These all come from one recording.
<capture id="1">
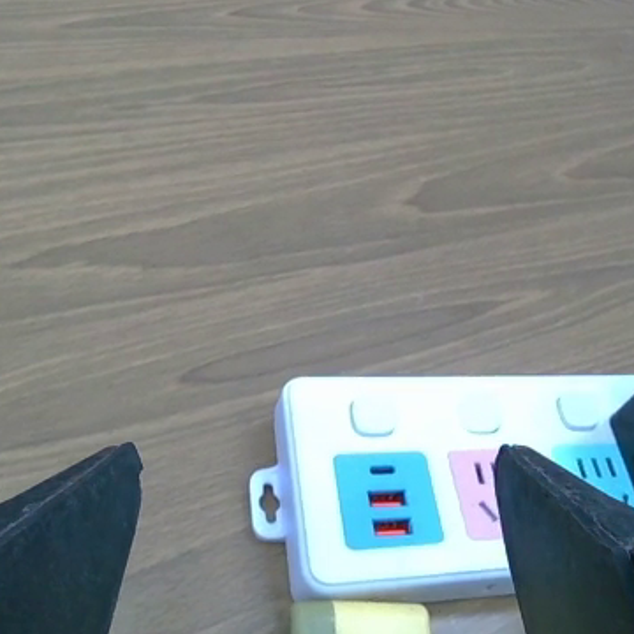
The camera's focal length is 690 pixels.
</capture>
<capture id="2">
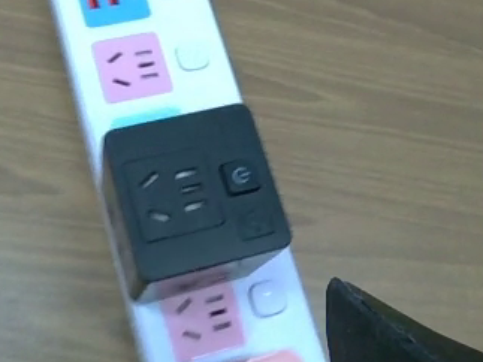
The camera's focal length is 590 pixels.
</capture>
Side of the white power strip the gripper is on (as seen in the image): right
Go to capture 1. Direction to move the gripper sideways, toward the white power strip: right.
